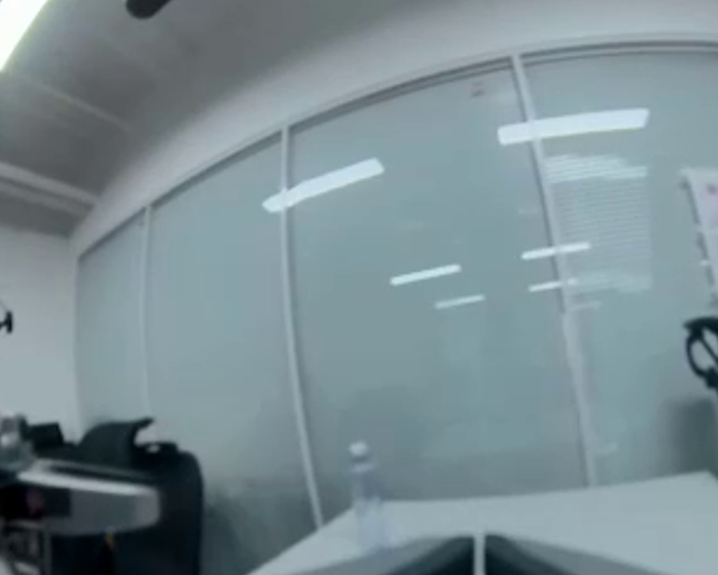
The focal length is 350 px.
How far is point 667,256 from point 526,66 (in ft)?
3.19

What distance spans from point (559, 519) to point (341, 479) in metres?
0.94

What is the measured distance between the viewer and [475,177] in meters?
1.28

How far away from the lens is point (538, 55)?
1277 mm

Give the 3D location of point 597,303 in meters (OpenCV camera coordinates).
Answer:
(0.761, 0.025, 0.972)

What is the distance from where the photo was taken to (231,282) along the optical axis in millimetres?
1767

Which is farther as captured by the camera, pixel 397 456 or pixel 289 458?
pixel 289 458

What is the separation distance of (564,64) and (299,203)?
49.69 inches

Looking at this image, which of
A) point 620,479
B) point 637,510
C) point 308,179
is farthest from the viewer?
point 308,179

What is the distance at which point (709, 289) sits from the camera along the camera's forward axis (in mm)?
790

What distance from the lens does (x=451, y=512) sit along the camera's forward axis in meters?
0.74

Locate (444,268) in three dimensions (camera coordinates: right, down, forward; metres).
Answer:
(0.300, -0.073, 1.255)

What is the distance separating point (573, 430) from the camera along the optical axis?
91.2 cm

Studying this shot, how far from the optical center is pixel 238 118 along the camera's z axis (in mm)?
2062

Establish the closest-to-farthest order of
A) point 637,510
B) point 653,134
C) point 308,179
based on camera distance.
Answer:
point 637,510
point 653,134
point 308,179

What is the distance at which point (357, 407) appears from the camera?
1.31 meters

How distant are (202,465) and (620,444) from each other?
1.90 meters

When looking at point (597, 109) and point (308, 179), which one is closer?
point (597, 109)

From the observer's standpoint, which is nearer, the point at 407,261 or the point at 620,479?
the point at 620,479

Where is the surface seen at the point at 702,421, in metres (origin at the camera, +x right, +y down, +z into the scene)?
(1.074, 0.388, 0.706)

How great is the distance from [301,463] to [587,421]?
1141 millimetres

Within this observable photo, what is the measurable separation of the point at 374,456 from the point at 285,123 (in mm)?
1602

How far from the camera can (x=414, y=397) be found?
1.21 metres
